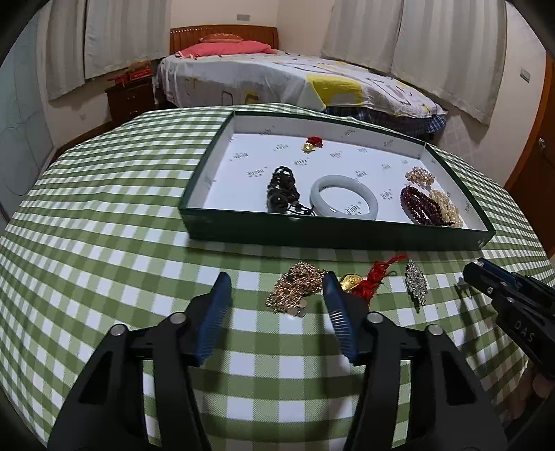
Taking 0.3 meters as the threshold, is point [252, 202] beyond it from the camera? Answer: no
